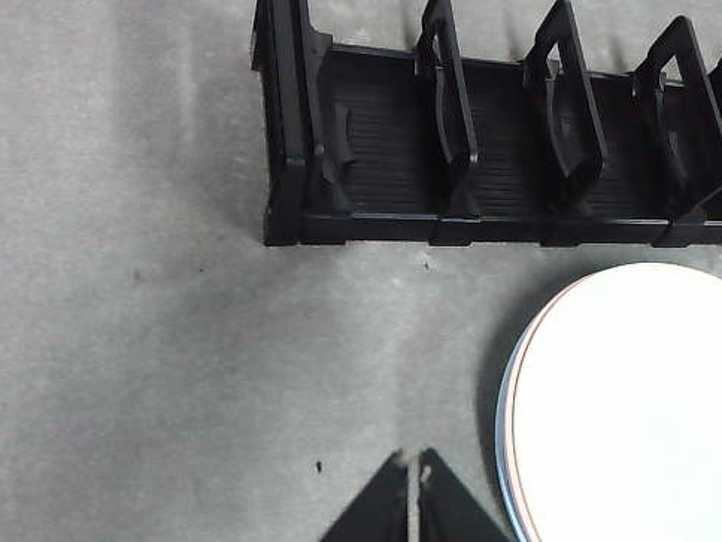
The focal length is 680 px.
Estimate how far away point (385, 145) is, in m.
0.386
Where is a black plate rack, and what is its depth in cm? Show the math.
Location: (437, 145)
Opposite edges: (565, 244), (567, 0)
Size in pixels = sqrt((567 - 565)**2 + (244 - 0)**2) = 244 px
Real size ~ 13.1 cm
Depth = focal length * real size / size in pixels = 680 * 13.1 / 244 = 36.5 cm
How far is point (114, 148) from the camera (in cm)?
34.0
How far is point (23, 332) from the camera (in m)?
0.296
